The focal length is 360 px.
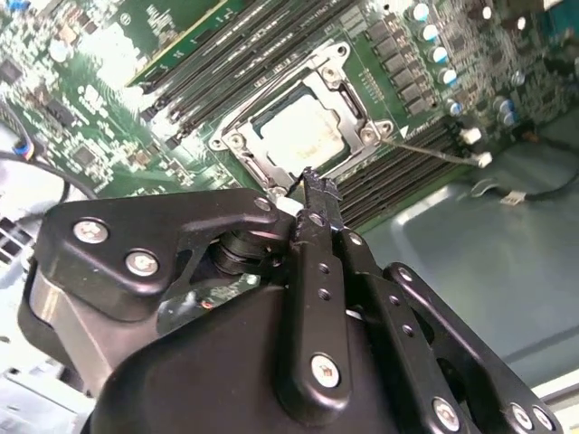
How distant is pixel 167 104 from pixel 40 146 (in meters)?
0.090

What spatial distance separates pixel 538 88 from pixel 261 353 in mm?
249

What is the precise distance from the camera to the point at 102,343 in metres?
0.063

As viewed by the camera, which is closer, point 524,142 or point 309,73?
point 309,73

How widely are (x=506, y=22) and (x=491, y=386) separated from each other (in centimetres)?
20.6

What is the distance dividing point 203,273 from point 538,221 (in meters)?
0.187

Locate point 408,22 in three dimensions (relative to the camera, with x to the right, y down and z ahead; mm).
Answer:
(68, -109, 200)

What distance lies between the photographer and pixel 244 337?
2.74 inches

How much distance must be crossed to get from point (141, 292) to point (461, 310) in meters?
0.171

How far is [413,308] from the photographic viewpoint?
0.107 metres

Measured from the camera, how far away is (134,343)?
0.065m

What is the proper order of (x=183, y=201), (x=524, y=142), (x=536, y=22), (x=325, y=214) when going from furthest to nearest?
(x=524, y=142) > (x=536, y=22) > (x=325, y=214) > (x=183, y=201)

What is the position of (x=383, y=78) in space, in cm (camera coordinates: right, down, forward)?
(5.7, -8.2, 21.4)

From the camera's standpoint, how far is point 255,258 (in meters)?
0.110

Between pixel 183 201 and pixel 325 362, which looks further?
pixel 183 201

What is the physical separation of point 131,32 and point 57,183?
4.79 inches

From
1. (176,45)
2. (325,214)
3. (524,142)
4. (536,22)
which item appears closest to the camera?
(325,214)

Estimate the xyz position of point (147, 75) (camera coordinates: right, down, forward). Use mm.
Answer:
(-72, -72, 183)

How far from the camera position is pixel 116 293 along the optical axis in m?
0.064

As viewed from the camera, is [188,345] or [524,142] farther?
[524,142]

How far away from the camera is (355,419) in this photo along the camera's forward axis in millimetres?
64

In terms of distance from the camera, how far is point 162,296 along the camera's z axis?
7.0 centimetres

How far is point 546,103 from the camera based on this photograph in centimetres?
22.8
